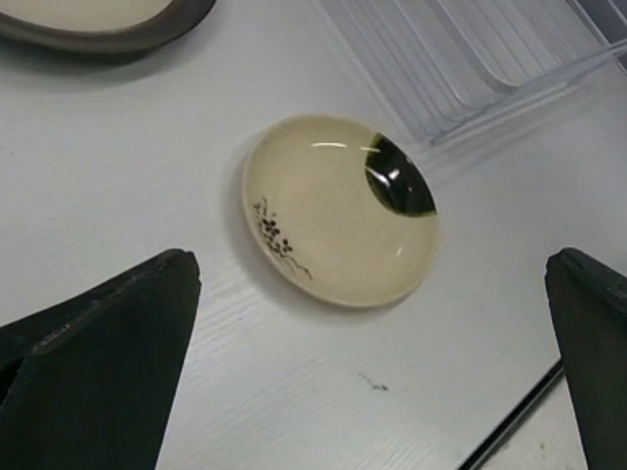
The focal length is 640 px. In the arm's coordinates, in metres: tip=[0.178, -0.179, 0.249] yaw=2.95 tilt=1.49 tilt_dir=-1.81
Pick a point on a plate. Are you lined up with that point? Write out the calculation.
Plate: at (339, 210)
Where the gripper would land if lowered straight down: (162, 452)
Gap right in the image ≈ 0.092 m
Gap up in the image ≈ 0.175 m
Image right, in the arm's axes = (cos(yaw), sin(yaw)) = (cos(2.95), sin(2.95)) = (-0.982, 0.190)
Image up, in the arm's axes = (-sin(yaw), cos(yaw)) = (-0.190, -0.982)
Move = gap right × image right + gap up × image up = 0.092 × (-0.982, 0.190) + 0.175 × (-0.190, -0.982) = (-0.124, -0.154) m
New position = tip + move = (0.178, -0.179) + (-0.124, -0.154) = (0.054, -0.333) m
Length of the move = √((-0.124)² + (-0.154)²) = 0.198 m
Lined up (within 0.02 m)? 0.198 ≥ 0.02, so no
